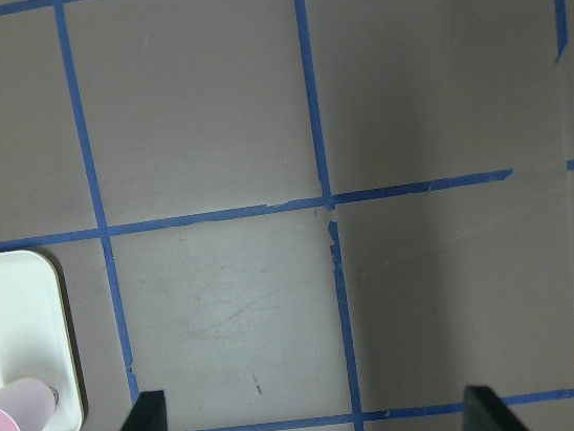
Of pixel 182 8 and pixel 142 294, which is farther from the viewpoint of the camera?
pixel 142 294

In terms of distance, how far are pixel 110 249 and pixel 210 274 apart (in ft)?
0.359

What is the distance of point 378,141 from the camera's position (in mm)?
490

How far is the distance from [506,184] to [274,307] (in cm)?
26.6

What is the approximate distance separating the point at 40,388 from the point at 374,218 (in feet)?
1.314

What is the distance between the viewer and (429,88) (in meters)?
0.483

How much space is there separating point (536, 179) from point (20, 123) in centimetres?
52.9

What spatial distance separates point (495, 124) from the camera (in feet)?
1.593

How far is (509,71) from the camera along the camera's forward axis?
0.480 meters

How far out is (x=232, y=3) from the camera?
0.478 metres

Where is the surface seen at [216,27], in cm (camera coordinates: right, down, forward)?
(-7.0, -18.5, 48.1)

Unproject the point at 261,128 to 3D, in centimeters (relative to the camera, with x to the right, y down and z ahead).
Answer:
(-2.6, -8.8, 49.2)

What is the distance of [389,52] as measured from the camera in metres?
0.480

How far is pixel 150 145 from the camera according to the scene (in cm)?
49.7

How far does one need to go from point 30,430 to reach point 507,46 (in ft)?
1.954

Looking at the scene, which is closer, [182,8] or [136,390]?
[182,8]

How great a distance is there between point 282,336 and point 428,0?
1.202ft

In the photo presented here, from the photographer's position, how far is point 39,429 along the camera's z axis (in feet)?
1.590

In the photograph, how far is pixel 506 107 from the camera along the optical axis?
48.3 centimetres

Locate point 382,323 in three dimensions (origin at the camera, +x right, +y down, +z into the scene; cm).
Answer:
(10.1, 11.4, 51.2)
